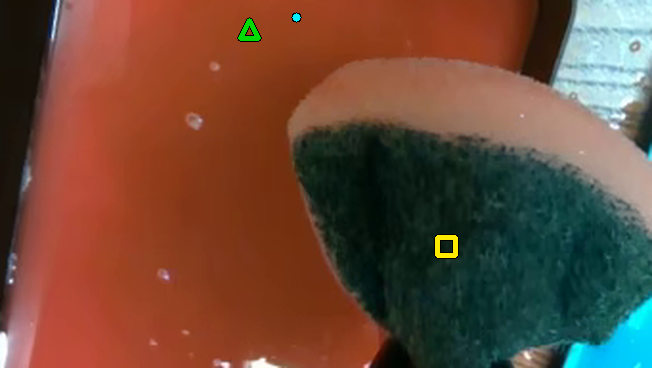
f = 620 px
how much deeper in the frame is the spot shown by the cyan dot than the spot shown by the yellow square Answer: 156 millimetres.
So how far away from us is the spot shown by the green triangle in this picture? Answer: 236 millimetres.
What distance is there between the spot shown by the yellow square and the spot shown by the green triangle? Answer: 179 millimetres.
